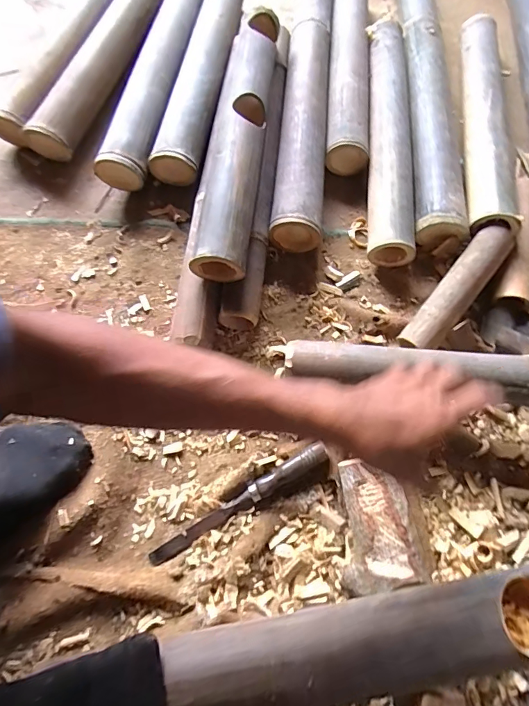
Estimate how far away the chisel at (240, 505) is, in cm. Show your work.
Endpoints: (150, 563), (327, 452)
Actual size ≈ 26.0 cm
Size in pixels = √((327 − 150)² + (563 − 452)²) = 209 px
Focal length ≈ 410 px
Distance from the camera = focal length × actual size ÷ size in pixels = 410 × 26.0 ÷ 209 = 51.0 cm
